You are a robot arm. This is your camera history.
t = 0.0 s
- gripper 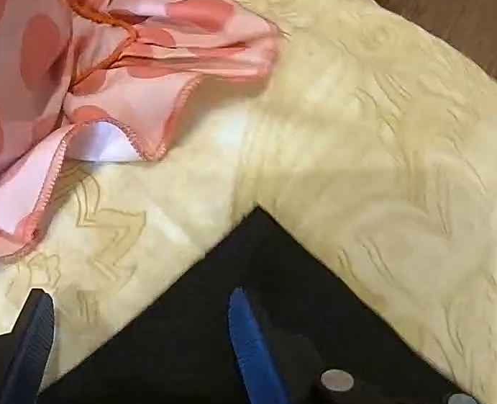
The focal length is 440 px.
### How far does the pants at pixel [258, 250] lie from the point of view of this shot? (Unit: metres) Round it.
0.14

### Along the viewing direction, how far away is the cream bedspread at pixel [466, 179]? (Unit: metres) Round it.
0.16

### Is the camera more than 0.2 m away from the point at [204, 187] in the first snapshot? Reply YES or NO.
NO

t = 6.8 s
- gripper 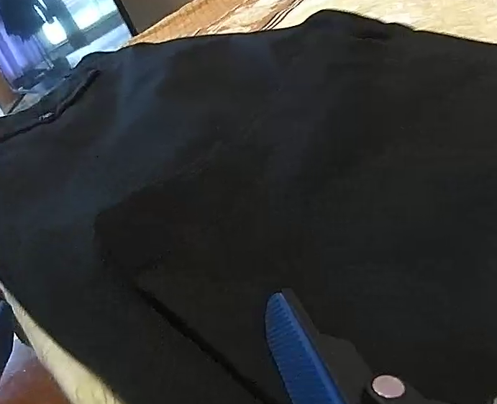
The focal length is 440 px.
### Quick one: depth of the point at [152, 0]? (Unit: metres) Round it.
1.00

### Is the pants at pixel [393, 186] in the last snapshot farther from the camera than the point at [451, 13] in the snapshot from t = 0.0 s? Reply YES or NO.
NO

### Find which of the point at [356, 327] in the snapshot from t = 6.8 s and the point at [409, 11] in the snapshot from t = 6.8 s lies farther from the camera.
point at [409, 11] in the snapshot from t = 6.8 s

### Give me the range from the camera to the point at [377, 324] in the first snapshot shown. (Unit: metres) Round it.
0.13

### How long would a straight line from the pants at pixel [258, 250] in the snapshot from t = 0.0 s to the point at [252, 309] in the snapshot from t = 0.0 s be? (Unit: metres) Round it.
0.04

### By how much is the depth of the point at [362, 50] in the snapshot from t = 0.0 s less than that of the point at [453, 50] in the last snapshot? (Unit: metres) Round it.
0.04

